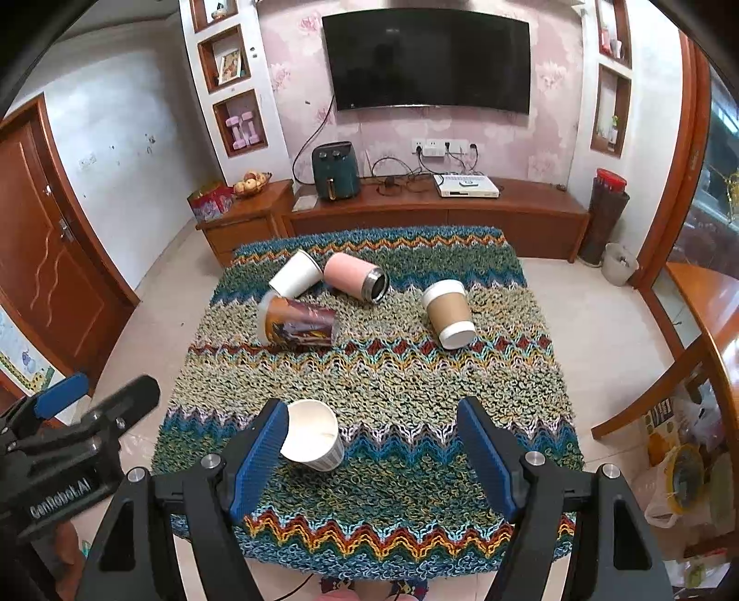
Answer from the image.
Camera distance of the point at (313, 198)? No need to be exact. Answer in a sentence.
Its depth is about 1.5 m.
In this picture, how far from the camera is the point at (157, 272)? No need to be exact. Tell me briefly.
Roughly 1.9 m from the viewpoint.
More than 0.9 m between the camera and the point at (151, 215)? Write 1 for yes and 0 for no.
1
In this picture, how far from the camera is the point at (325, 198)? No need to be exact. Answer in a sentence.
Its depth is about 1.4 m.
